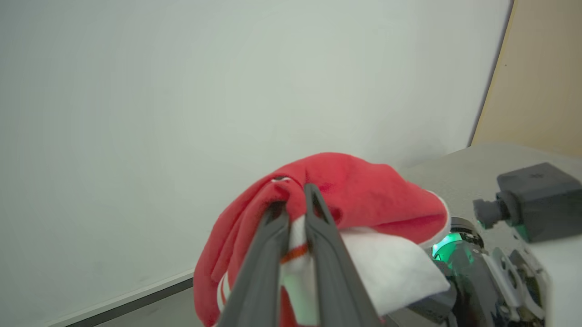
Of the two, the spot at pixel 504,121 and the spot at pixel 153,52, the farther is the spot at pixel 504,121.
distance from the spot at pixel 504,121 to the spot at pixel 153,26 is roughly 140.7 cm
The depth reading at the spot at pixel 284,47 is 63.2 cm.
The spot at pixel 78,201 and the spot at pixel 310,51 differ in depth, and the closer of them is the spot at pixel 78,201.
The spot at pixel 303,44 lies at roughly 65.8 cm from the camera.
